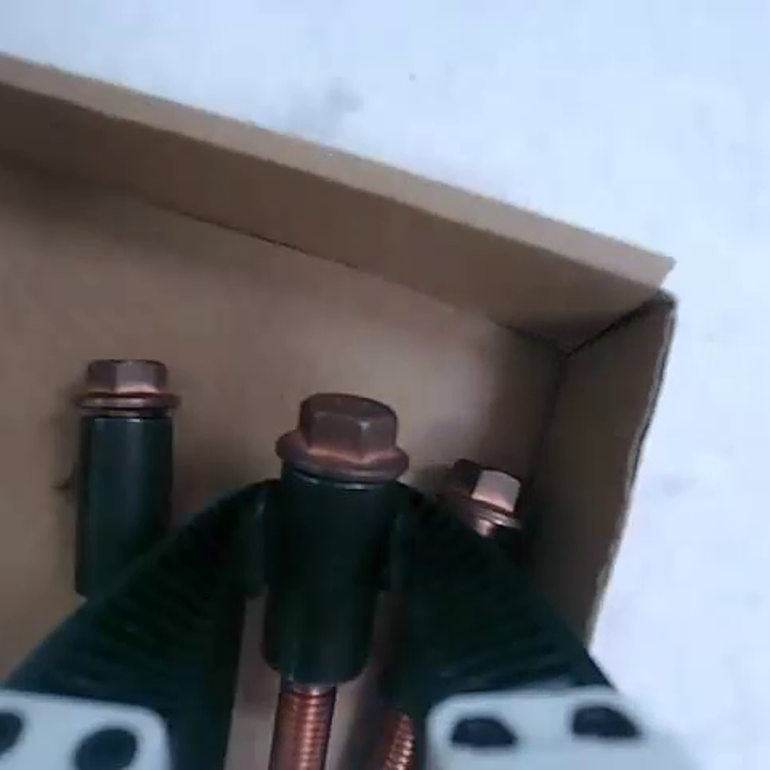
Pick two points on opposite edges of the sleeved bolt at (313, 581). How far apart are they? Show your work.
True size ≈ 1.8 cm
Endpoints: (270, 578), (377, 587)
Apparent size = √((377 - 270)² + (587 - 578)²) = 107 px
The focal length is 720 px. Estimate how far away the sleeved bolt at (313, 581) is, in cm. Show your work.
Depth = focal length · true size / apparent size = 720 · 1.8 / 107 = 12.1 cm
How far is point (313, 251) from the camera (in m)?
0.158
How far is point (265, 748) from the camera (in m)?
0.153
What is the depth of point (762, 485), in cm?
16.1
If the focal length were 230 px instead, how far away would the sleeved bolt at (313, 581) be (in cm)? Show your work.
Depth = focal length · true size / apparent size = 230 · 1.8 / 107 = 3.9 cm
